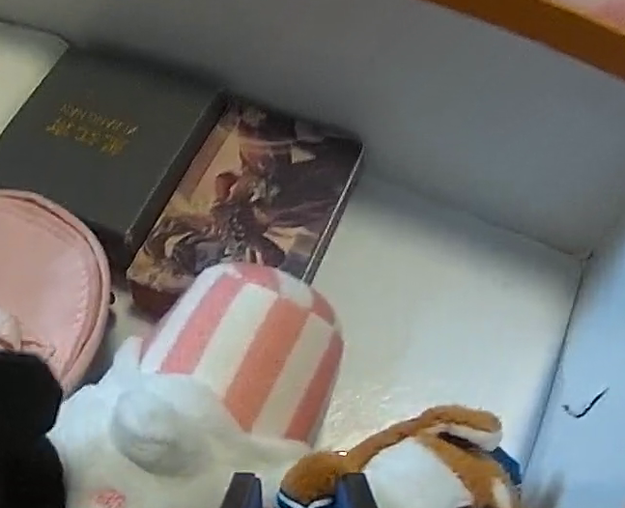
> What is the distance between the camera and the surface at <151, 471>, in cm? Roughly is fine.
Roughly 16 centimetres
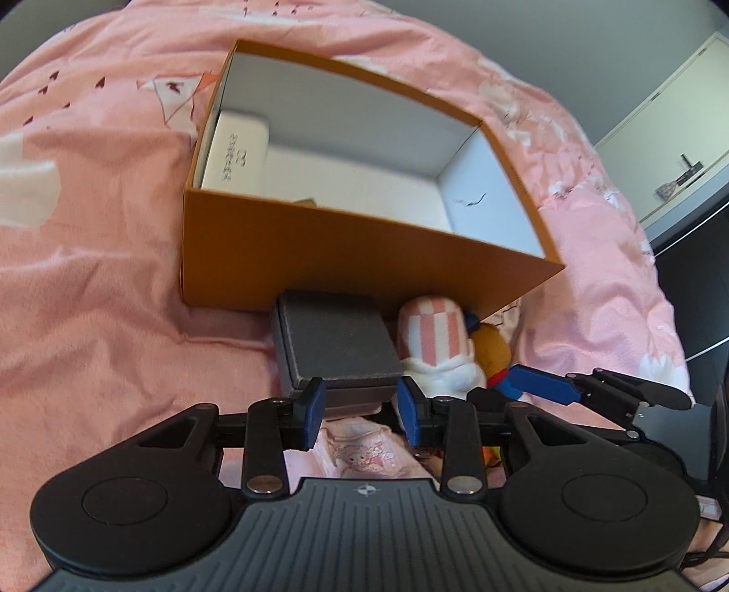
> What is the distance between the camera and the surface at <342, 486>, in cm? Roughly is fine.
Roughly 6 centimetres
